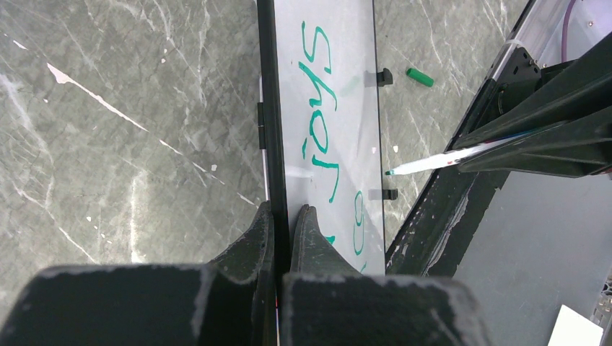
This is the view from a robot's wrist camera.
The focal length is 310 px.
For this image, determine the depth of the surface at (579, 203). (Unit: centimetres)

Roughly 59.7 cm.

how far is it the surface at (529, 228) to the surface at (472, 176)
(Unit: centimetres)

The distance is about 17.2 cm.

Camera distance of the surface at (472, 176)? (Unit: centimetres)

48.4 cm from the camera.

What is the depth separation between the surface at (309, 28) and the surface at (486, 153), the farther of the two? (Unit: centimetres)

It's 4.3 cm deeper.

